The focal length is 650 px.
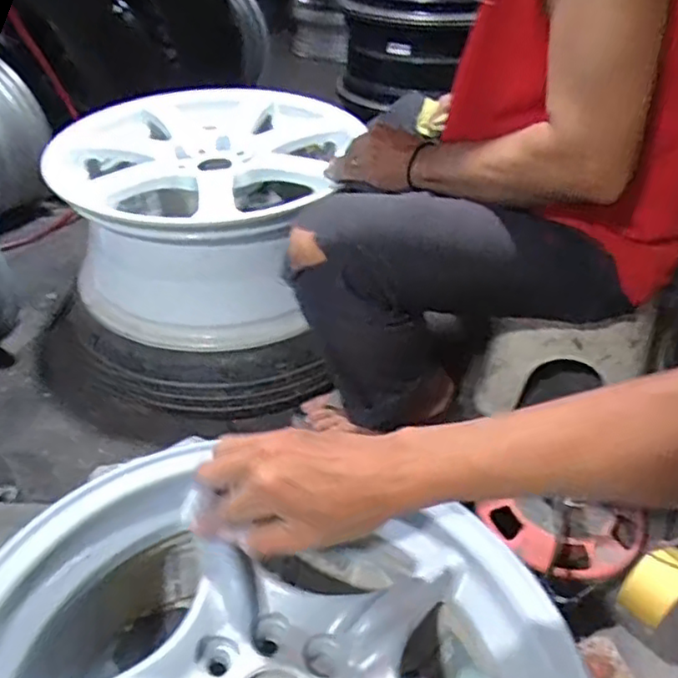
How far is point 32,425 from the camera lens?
1023mm

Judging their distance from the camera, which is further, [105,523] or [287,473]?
[105,523]

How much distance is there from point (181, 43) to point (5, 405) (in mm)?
939

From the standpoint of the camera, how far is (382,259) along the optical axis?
0.668m

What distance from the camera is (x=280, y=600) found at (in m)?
0.463

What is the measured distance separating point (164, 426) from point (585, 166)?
0.701 meters

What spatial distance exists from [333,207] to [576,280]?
1.027ft

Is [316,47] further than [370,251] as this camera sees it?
Yes

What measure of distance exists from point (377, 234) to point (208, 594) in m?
0.375

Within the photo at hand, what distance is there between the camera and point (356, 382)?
0.822 m

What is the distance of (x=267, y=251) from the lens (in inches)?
33.45

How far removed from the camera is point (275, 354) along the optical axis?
95.0 centimetres

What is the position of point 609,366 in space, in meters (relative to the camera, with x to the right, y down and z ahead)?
(0.387, 0.040, 0.931)

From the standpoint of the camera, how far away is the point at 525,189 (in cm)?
69.0

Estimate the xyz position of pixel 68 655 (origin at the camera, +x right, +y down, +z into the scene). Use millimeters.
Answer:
(-235, 275, 566)

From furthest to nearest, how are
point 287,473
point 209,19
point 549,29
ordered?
1. point 209,19
2. point 549,29
3. point 287,473

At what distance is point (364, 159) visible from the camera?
84.1 cm

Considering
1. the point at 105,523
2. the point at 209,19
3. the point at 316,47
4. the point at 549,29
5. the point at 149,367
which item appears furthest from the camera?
the point at 316,47

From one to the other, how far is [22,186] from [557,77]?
1.136 m

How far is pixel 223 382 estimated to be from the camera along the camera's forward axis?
96.5 cm

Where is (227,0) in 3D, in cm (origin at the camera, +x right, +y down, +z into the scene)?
(-28.3, -85.9, 165.2)

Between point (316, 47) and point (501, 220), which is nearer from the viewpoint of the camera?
point (501, 220)

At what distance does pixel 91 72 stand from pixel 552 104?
1.066 metres
